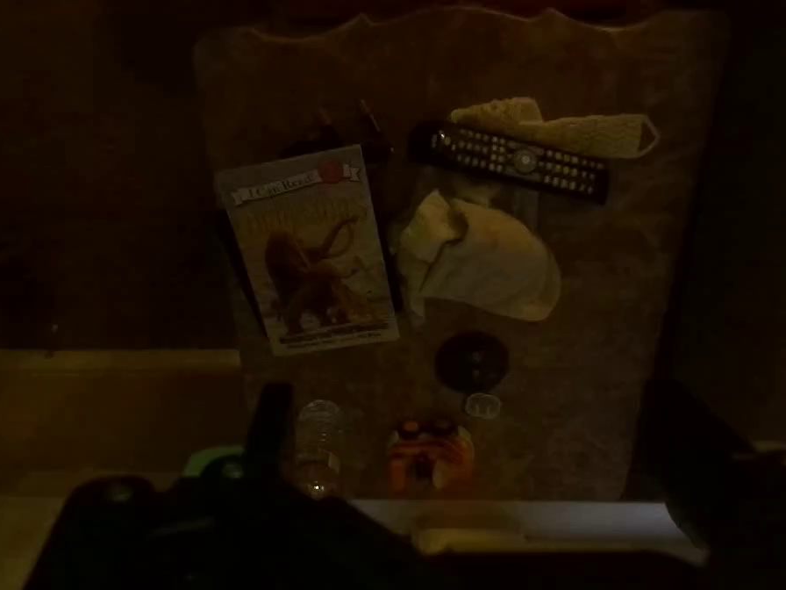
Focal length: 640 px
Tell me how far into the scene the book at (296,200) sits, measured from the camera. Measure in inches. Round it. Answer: 26 in.
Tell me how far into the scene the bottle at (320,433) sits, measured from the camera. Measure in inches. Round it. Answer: 33 in.
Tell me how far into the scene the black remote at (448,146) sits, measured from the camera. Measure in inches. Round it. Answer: 25 in.
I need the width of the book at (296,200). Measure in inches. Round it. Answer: 6 in.
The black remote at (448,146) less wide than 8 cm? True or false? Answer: True.
